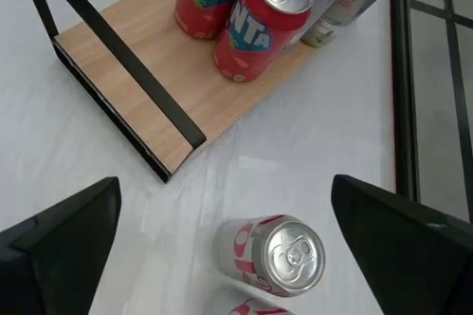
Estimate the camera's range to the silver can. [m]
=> 0.245 m
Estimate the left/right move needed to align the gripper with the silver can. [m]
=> right: 0.056 m
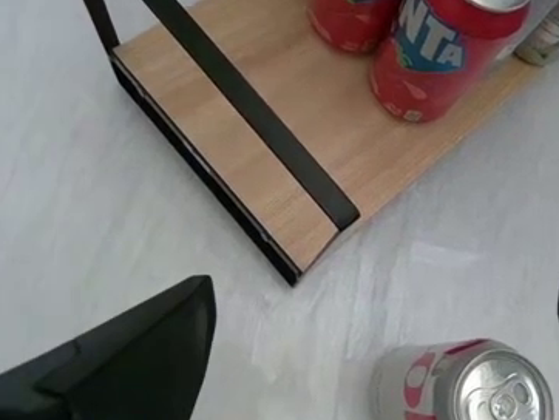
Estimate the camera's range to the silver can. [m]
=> 0.244 m
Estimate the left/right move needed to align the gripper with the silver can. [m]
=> right: 0.053 m
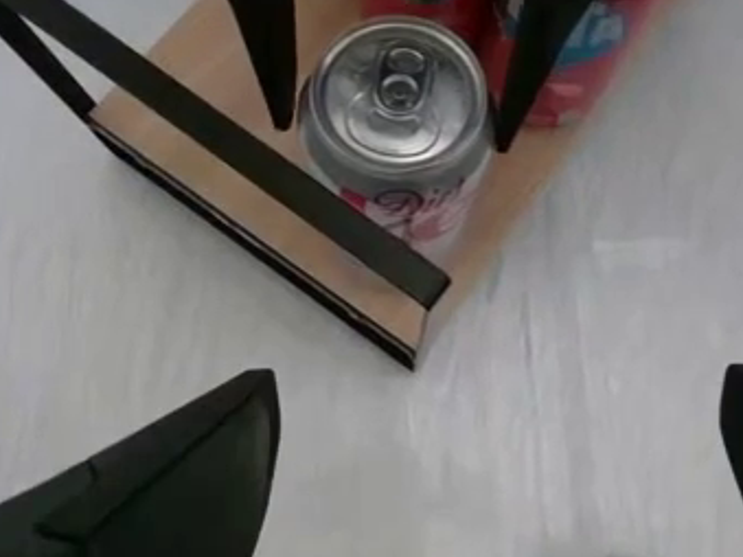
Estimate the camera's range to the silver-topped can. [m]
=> 0.223 m
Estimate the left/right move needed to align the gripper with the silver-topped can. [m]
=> left: 0.022 m
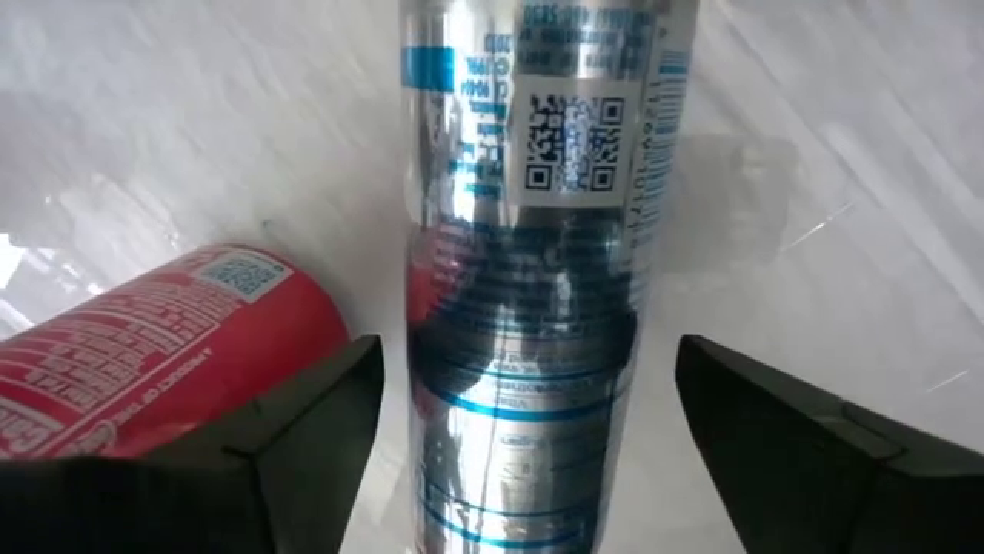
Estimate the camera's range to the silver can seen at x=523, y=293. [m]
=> 0.086 m
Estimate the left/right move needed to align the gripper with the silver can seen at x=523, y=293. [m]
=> left: 0.004 m
